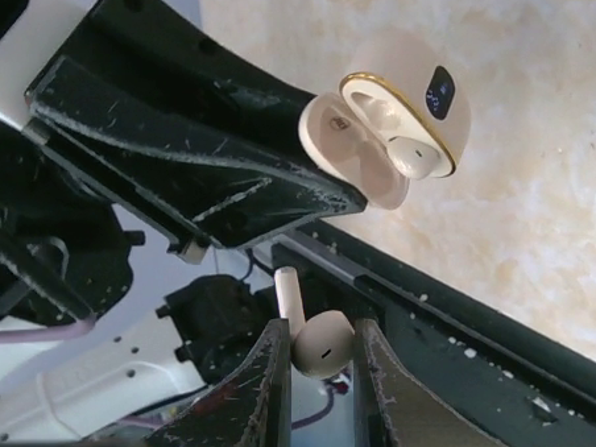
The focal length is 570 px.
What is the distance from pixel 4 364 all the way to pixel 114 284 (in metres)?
0.09

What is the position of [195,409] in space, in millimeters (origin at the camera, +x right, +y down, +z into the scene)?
(-15, 28, 86)

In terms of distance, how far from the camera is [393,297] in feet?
1.55

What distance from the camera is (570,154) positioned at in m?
0.29

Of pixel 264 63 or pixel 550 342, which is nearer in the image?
pixel 550 342

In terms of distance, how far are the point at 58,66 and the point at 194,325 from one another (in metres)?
0.31

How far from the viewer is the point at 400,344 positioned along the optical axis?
471mm

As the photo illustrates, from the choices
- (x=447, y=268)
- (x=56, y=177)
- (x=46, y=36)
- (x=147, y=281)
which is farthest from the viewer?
(x=147, y=281)

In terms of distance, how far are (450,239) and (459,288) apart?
35mm

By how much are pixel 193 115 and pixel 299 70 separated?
0.940ft

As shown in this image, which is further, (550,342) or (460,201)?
(460,201)

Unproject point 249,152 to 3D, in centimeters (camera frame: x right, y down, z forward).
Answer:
(-1.7, -2.5, 20.7)

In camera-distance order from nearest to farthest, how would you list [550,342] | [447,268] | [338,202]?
[338,202] → [550,342] → [447,268]

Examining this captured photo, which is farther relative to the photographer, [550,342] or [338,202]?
[550,342]

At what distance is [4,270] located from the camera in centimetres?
34.1

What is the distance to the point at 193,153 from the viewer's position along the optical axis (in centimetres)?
21.0

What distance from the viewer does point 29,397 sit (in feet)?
1.50

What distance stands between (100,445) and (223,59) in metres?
0.21

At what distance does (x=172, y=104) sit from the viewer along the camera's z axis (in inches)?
9.51

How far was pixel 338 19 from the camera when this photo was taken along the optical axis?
44.3 cm

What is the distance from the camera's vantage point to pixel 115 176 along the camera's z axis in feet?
0.78

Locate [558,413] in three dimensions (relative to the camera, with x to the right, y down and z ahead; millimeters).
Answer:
(160, 117, 333)

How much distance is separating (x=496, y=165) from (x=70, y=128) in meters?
0.23
